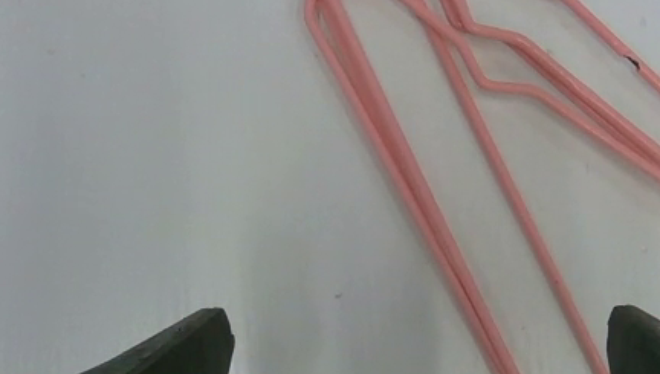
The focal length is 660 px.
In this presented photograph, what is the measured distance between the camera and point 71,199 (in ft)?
0.82

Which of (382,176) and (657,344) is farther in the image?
(382,176)

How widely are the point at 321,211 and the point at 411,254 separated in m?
0.04

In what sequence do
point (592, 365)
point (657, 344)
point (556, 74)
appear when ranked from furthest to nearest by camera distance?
1. point (556, 74)
2. point (592, 365)
3. point (657, 344)

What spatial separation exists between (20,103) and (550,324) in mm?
211

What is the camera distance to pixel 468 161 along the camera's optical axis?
0.25 metres

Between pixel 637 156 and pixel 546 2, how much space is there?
0.244 ft

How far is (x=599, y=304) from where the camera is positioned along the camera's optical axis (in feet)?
0.78

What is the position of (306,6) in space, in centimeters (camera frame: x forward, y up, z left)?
(26.6, 6.9, 0.8)

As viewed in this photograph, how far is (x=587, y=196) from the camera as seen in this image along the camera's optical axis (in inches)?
9.76

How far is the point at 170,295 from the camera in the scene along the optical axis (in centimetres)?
24.1

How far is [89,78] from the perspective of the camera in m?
0.26

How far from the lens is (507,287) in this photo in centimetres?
24.0

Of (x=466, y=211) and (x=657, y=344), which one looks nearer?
(x=657, y=344)

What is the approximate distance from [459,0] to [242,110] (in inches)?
3.79

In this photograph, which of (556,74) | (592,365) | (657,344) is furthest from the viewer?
(556,74)

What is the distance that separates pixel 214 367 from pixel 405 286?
0.11 m

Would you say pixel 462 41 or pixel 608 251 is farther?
pixel 462 41

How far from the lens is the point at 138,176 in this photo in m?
0.25

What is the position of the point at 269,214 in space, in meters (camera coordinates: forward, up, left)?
(0.248, -0.010, 0.021)

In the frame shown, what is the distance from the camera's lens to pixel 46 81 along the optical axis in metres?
0.26

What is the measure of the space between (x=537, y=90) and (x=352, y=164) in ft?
0.26

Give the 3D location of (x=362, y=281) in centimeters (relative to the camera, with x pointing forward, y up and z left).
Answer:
(24.1, -3.5, -1.3)
